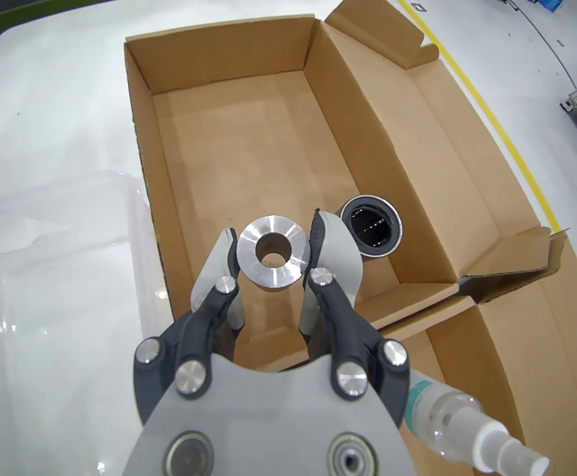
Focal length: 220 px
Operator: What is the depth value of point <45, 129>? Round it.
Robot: 0.24 m
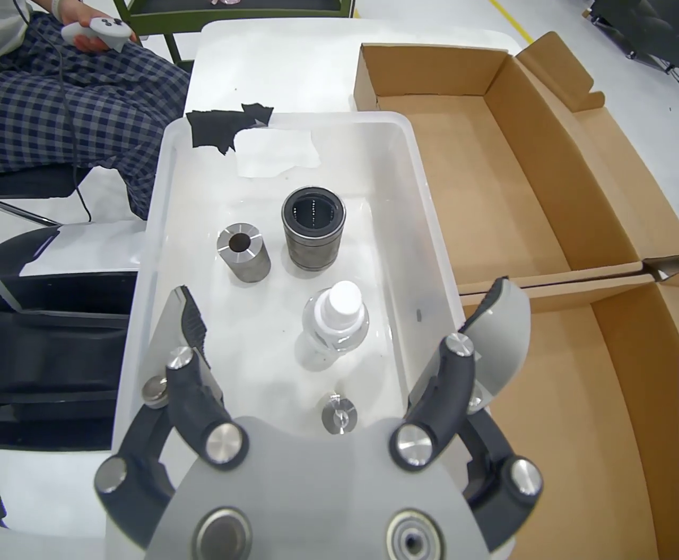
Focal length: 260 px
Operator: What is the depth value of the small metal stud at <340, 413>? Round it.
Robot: 0.17 m
